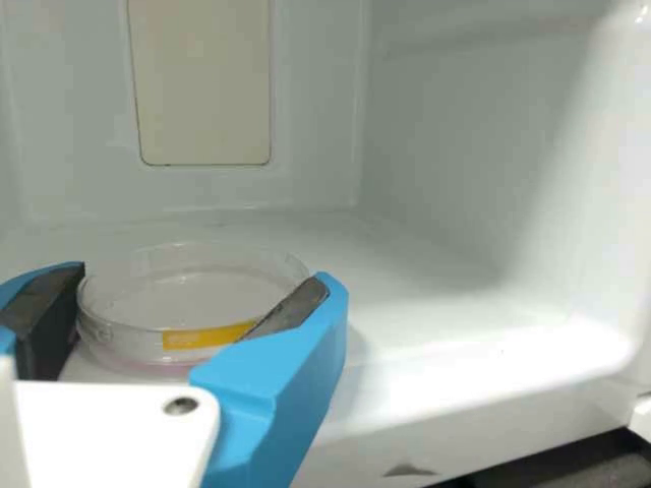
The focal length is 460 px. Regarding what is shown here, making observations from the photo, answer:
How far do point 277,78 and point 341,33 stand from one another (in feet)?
0.189

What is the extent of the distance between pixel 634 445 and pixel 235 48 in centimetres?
32.8

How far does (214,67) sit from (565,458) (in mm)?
316

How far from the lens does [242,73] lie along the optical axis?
34.1 centimetres

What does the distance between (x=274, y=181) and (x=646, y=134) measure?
0.251m

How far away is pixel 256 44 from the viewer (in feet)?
1.102

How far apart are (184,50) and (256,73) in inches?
2.06

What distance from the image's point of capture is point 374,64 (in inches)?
13.61

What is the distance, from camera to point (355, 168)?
37.3 centimetres

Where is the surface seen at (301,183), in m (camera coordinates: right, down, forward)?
(-0.019, -0.048, 0.368)

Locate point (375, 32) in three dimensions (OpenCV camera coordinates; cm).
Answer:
(3.7, -15.5, 33.7)

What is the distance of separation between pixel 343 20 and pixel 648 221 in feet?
0.823

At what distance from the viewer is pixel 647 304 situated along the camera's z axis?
169 millimetres

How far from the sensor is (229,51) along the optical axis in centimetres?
33.4

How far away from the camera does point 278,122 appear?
353 millimetres

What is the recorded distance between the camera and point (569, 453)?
177 millimetres

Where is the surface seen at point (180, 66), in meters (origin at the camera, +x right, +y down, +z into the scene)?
(-0.103, -0.126, 0.329)

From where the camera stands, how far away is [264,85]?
1.138 ft
